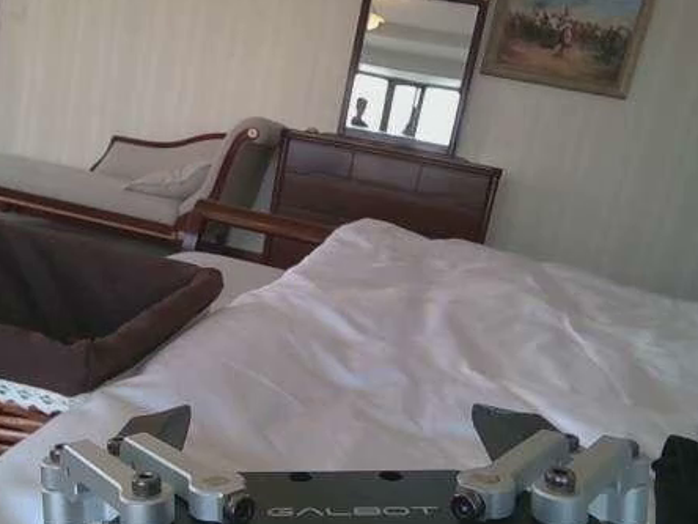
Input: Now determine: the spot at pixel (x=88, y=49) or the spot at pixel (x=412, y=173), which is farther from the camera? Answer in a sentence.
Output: The spot at pixel (x=88, y=49) sits farther back.
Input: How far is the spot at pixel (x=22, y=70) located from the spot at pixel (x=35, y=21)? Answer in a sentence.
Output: It's about 0.31 m.
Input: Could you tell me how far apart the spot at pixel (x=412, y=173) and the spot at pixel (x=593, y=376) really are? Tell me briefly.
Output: roughly 2.55 m
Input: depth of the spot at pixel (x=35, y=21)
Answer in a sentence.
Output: The depth is 3.79 m.
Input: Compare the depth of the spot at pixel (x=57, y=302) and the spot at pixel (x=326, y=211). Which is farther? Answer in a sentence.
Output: The spot at pixel (x=326, y=211) is the more distant one.
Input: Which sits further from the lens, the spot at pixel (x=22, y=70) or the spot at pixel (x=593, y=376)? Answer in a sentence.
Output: I think the spot at pixel (x=22, y=70).
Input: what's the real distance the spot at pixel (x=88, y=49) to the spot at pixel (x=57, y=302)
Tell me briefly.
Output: Best guess: 3.62 m.
